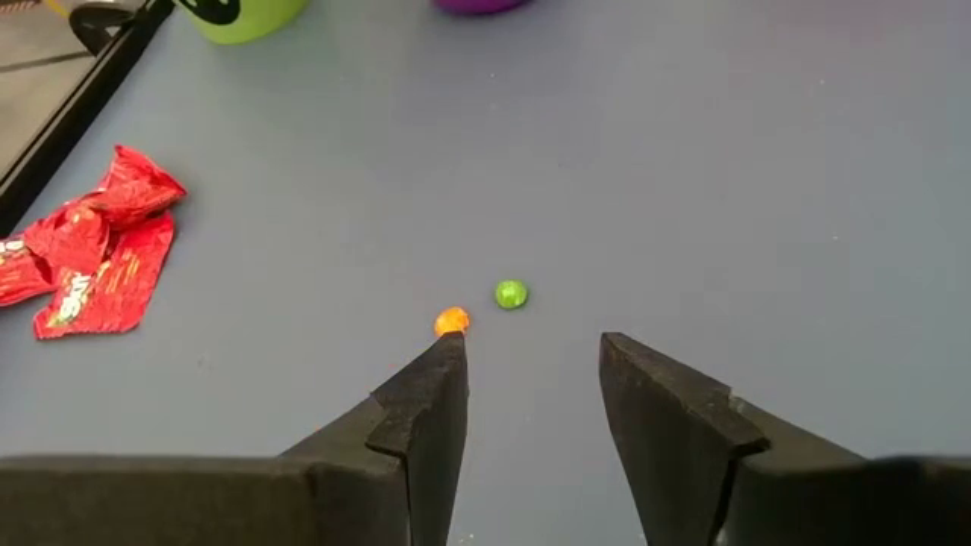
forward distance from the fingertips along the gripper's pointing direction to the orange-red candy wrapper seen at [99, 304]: 167 mm
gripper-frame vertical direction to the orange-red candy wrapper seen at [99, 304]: down
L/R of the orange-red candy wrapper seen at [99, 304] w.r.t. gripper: left
